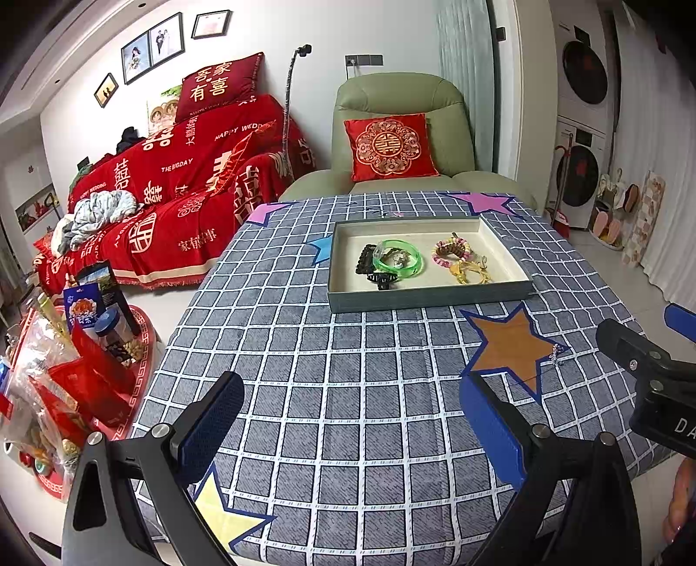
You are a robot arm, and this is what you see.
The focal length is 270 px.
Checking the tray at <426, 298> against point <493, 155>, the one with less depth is the tray at <426, 298>.
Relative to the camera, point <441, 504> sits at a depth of 17 centimeters.
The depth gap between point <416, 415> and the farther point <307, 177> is 78 centimeters.
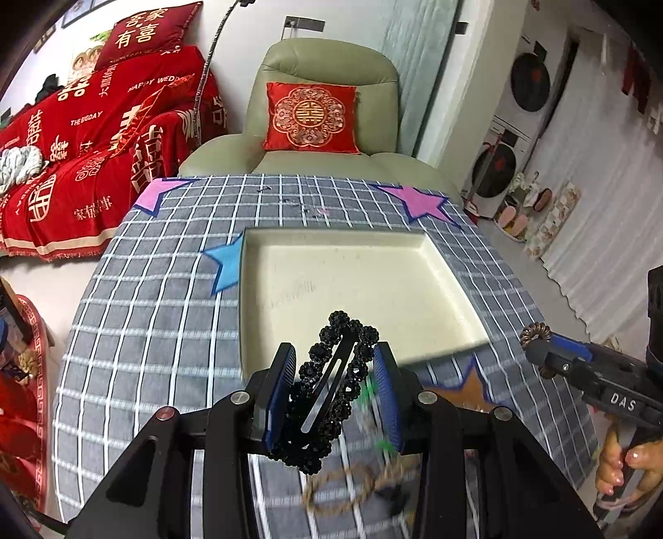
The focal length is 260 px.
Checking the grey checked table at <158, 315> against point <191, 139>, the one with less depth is the grey checked table at <158, 315>.
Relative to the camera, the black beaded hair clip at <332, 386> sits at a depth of 11 centimeters.
